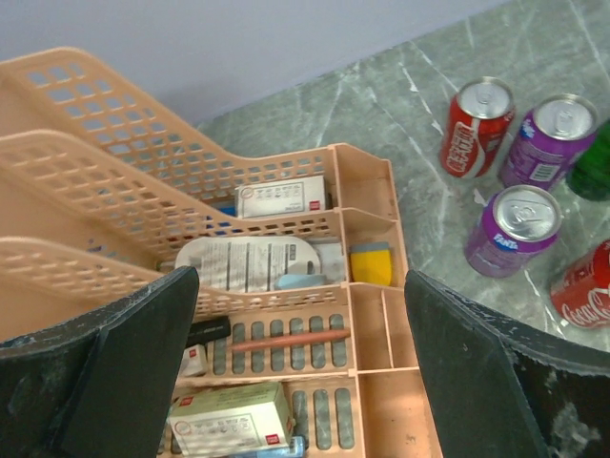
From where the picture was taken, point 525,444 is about 0.069 m away.
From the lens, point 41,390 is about 0.063 m away.
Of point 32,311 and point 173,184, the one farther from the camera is point 173,184.
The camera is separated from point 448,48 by 0.556 m.
